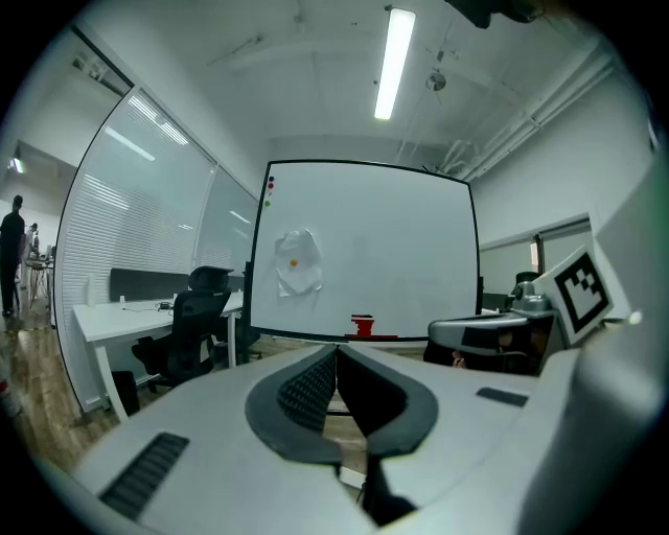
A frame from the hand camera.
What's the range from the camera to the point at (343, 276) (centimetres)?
70.1
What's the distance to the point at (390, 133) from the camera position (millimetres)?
2302
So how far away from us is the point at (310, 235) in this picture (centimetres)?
70.2
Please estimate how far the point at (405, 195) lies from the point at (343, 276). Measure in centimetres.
52.3
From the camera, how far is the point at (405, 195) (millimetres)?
732
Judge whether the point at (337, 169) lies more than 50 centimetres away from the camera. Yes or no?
yes
